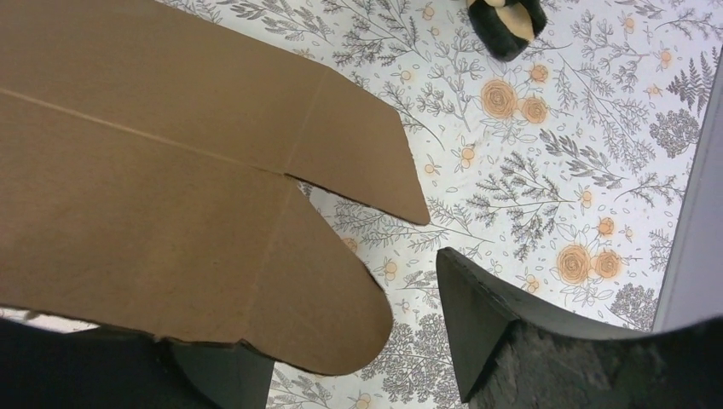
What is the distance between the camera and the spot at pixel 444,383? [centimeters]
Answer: 33.5
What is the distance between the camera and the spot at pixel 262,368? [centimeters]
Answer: 11.4
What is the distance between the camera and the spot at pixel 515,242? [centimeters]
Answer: 35.8
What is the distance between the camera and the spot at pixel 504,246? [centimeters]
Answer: 35.5
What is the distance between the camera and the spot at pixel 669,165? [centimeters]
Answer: 40.3
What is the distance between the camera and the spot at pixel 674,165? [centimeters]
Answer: 40.4
